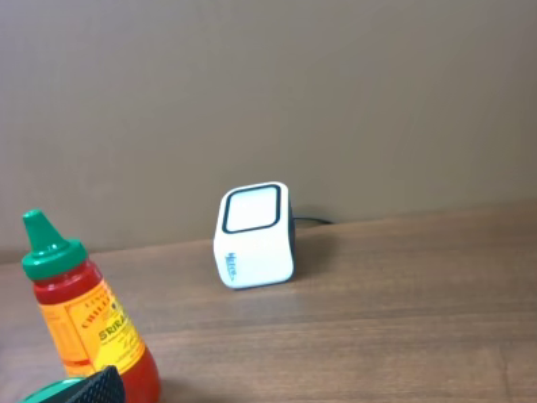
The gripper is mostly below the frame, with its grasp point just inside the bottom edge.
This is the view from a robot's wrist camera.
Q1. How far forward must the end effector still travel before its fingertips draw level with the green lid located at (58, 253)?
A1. 197mm

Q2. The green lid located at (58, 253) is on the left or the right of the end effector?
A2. Left

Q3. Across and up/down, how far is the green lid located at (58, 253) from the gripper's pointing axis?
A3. Left by 194mm; down by 68mm

